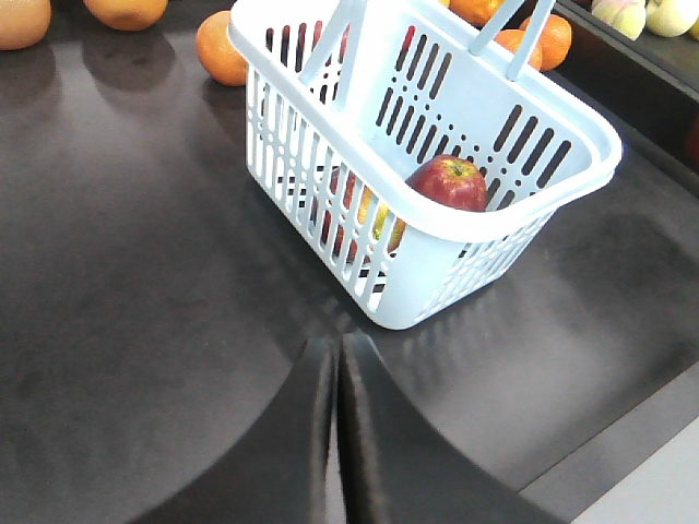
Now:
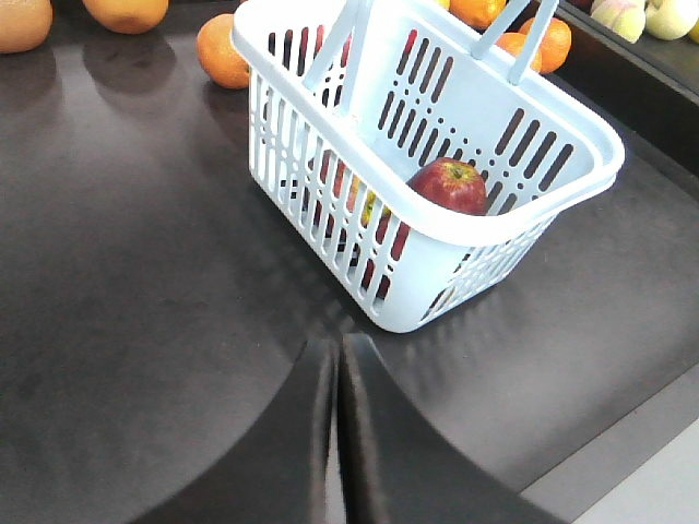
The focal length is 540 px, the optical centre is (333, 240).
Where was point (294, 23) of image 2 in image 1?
[291, 19]
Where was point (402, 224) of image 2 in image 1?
[398, 220]
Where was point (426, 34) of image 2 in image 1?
[424, 30]
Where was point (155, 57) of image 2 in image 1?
[155, 54]
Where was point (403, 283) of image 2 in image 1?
[400, 280]
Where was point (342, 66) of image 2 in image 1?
[340, 62]
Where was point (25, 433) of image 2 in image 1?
[24, 431]
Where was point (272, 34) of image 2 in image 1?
[269, 30]
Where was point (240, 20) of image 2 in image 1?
[237, 16]
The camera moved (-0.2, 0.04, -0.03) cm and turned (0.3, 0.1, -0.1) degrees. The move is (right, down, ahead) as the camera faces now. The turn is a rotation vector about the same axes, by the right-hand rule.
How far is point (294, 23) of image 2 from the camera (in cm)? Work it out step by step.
Same point in image 1: (291, 19)
Lens distortion: small
Corrected for the turn = (291, 19) rotated by (-0.3, -0.1, 0.1) degrees = (291, 22)
Parallax in x = 291 − 294 = -3 px, too small to triangulate
Depth by eye ≈ 46.8 cm
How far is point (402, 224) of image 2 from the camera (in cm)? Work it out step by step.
Same point in image 1: (398, 220)
Lens distortion: small
Corrected for the turn = (398, 220) rotated by (-0.3, -0.1, 0.1) degrees = (397, 223)
Parallax in x = 397 − 402 = -5 px, too small to triangulate
Depth by eye ≈ 38.3 cm
